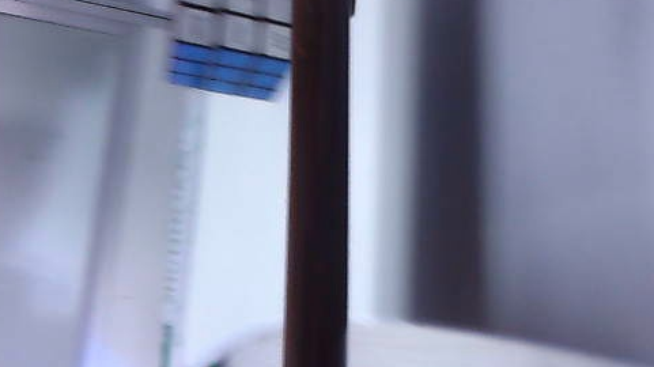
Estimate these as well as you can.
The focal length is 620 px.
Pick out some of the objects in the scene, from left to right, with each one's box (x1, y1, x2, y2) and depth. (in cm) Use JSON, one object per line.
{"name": "gray box", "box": [175, 7, 220, 46], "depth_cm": 28.5}
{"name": "gray box", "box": [220, 15, 264, 53], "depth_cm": 29.4}
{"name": "gray box", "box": [262, 24, 291, 60], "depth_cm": 30.0}

